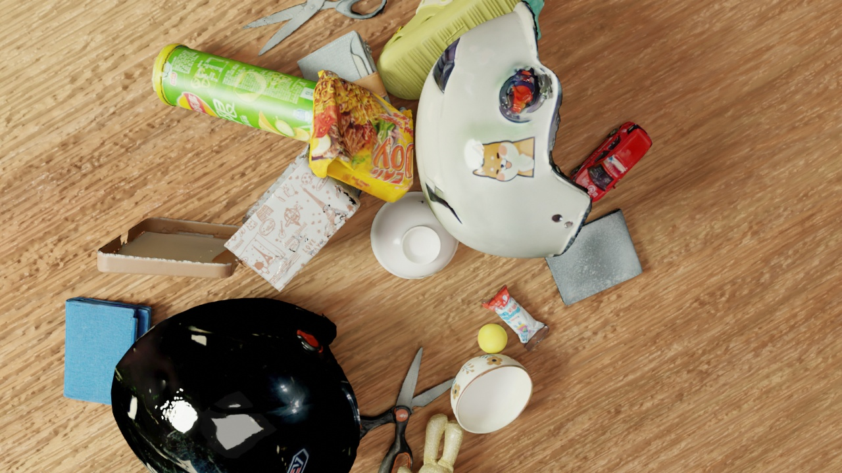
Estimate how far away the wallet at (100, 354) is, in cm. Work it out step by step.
Edge pixels: (106, 300), (106, 404)
Real span across the view ≈ 13.2 cm
Span in the image = 404 - 300 = 104 px
Focal length ≈ 600 px
Depth = focal length * real span / span in the image = 600 * 13.2 / 104 = 76.2 cm
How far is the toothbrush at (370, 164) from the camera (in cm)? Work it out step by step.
Edge pixels: (409, 109), (369, 194)
Real span across the view ≈ 11.9 cm
Span in the image = sqrt((409 - 369)^2 + (194 - 109)^2) = 94 px
Depth = focal length * real span / span in the image = 600 * 11.9 / 94 = 76.0 cm
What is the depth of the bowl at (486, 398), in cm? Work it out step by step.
Edge pixels: (450, 393), (531, 393)
Real span across the view ≈ 11.0 cm
Span in the image = 531 - 450 = 81 px
Depth = focal length * real span / span in the image = 600 * 11.0 / 81 = 81.5 cm
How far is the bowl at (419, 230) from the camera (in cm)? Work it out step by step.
Edge pixels: (384, 204), (436, 272)
Real span across the view ≈ 10.9 cm
Span in the image = sqrt((436 - 384)^2 + (272 - 204)^2) = 86 px
Depth = focal length * real span / span in the image = 600 * 10.9 / 86 = 76.0 cm
